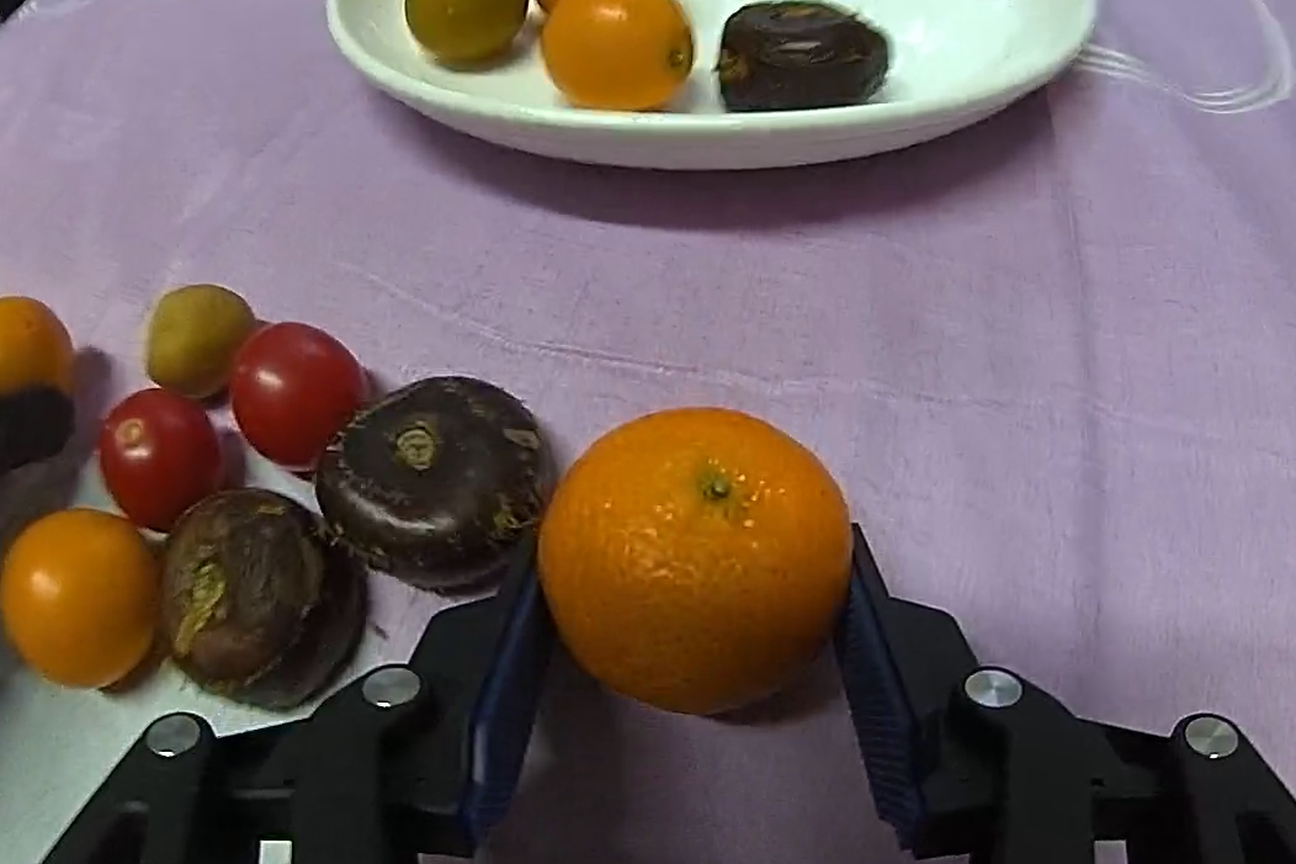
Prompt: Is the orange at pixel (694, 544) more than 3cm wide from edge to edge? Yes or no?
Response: Yes

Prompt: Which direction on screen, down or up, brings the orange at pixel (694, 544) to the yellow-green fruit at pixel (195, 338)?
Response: Up

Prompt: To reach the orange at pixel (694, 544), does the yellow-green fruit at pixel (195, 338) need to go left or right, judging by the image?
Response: Right

